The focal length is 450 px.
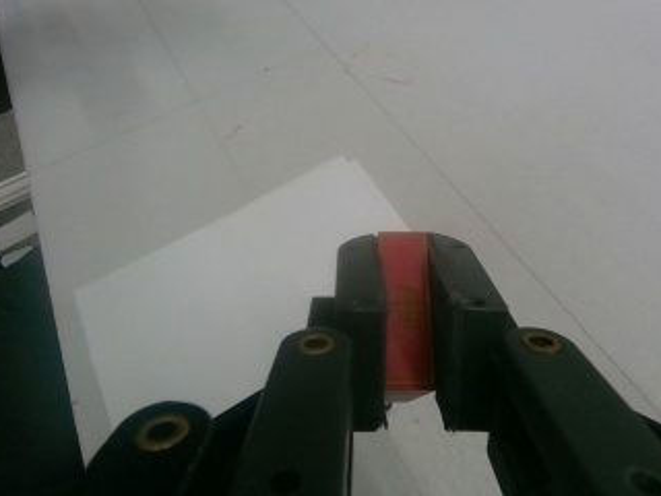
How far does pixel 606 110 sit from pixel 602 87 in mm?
19

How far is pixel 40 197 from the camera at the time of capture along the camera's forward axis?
26.1cm

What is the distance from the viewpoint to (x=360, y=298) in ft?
0.267

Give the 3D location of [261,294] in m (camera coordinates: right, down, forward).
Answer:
(-0.031, 0.021, 0.208)

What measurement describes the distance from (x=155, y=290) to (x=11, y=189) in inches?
41.87

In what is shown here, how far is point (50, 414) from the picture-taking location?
0.203 metres

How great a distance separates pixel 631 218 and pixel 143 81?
299 millimetres

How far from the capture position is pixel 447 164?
23.2cm

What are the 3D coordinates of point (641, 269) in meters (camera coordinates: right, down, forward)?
(0.136, 0.010, 0.187)

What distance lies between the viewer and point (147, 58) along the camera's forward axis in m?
0.315

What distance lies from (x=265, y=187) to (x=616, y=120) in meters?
0.193

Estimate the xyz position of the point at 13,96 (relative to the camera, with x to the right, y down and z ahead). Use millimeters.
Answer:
(-210, -101, 312)

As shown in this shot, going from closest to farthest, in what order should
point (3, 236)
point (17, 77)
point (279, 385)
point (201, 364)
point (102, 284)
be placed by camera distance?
1. point (279, 385)
2. point (201, 364)
3. point (102, 284)
4. point (17, 77)
5. point (3, 236)

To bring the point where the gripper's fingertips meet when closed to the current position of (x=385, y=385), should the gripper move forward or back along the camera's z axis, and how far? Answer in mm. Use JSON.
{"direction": "back", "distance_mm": 31}

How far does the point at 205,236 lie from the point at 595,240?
0.612ft

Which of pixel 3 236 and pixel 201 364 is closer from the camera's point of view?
pixel 201 364

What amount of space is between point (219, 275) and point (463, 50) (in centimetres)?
20.4

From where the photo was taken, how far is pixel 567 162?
0.222 metres

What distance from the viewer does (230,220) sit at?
0.233 metres

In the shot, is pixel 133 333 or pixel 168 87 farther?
pixel 168 87

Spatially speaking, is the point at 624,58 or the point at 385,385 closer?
the point at 385,385

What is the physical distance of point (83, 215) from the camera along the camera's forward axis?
0.250 meters

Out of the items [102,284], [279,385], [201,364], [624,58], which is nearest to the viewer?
[279,385]

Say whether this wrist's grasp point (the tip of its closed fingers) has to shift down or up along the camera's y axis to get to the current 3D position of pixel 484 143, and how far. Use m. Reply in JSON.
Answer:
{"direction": "up", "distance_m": 0.063}

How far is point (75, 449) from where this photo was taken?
0.630 feet

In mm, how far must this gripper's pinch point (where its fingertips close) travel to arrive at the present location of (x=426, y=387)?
33

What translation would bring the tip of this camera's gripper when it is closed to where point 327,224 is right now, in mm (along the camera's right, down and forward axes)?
(-18, -18, 111)
